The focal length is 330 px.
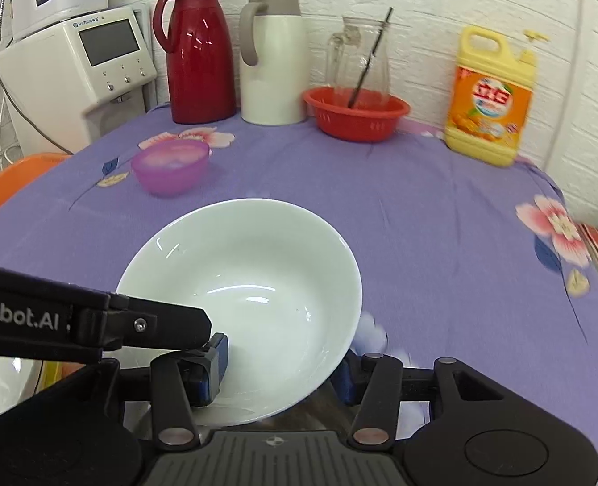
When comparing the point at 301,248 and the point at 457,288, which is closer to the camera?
the point at 301,248

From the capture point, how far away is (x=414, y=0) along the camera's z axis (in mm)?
477

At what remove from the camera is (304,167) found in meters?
0.445

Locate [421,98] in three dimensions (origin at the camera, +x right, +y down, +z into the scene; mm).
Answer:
(251, -292, 597)

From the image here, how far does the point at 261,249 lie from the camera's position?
0.509ft

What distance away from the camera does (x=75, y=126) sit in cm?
61.4

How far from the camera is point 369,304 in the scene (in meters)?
0.266

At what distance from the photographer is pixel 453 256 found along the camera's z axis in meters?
0.315

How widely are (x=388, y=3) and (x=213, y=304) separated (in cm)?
63.6

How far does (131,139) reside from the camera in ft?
1.758

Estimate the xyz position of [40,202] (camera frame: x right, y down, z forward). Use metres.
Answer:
(-0.371, -0.064, 0.373)

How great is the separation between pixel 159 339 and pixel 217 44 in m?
0.612

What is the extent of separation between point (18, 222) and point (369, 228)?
0.458 metres

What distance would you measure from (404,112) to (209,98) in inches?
14.12

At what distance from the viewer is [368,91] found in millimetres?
507

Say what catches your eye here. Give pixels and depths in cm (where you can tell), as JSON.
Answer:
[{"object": "red basket", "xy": [354, 113], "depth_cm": 47.4}, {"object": "red thermos", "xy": [196, 52], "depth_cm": 52.6}, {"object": "white thermos", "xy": [271, 57], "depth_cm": 49.8}, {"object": "yellow detergent bottle", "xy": [490, 97], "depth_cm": 45.0}, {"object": "water dispenser", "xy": [75, 65]}, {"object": "glass jug", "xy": [359, 63]}]

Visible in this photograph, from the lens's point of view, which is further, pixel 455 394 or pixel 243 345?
pixel 243 345

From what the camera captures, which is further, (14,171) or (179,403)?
(14,171)
